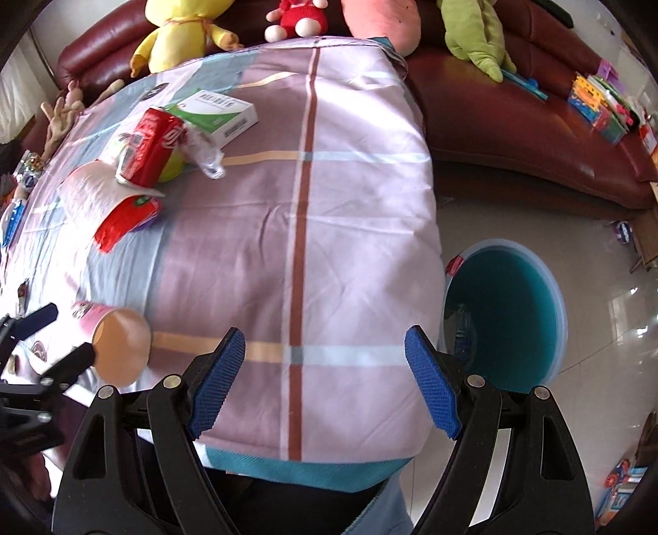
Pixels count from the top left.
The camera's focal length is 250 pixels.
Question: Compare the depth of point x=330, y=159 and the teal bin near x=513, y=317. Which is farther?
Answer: The teal bin near x=513, y=317, it's more distant.

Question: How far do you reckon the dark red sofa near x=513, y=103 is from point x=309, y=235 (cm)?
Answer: roughly 72.3 centimetres

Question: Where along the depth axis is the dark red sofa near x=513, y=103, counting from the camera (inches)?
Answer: That's 17.5 inches.

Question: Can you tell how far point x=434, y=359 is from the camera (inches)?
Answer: Estimated at 3.3 inches.

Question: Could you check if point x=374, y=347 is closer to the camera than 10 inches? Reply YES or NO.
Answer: YES

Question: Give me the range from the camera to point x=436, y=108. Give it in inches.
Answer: Roughly 17.7 inches.

